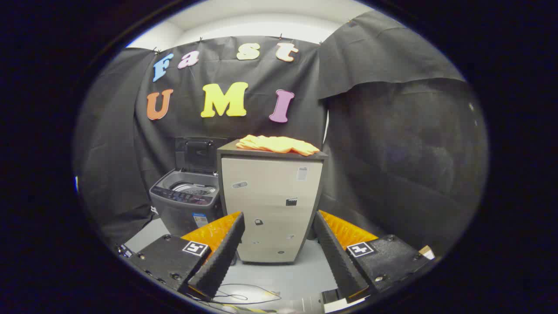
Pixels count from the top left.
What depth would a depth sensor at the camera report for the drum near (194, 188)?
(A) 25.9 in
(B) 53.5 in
A
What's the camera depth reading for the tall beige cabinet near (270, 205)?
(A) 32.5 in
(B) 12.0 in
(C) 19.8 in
C
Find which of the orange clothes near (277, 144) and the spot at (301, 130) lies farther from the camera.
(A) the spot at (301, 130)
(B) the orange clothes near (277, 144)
A
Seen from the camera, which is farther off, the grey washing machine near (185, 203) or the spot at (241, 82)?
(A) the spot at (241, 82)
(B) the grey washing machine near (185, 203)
A
